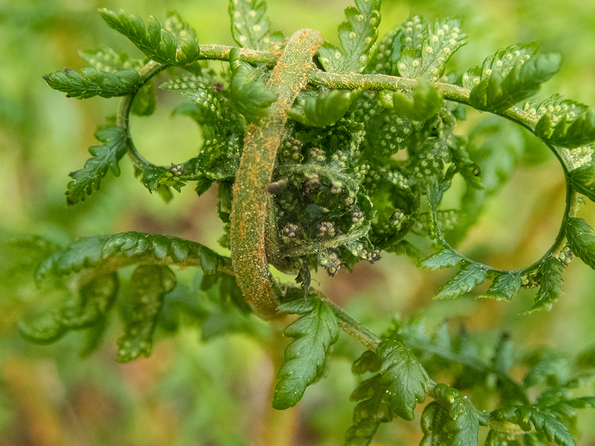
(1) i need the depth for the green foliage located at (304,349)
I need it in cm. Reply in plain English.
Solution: Close to 11 centimeters.
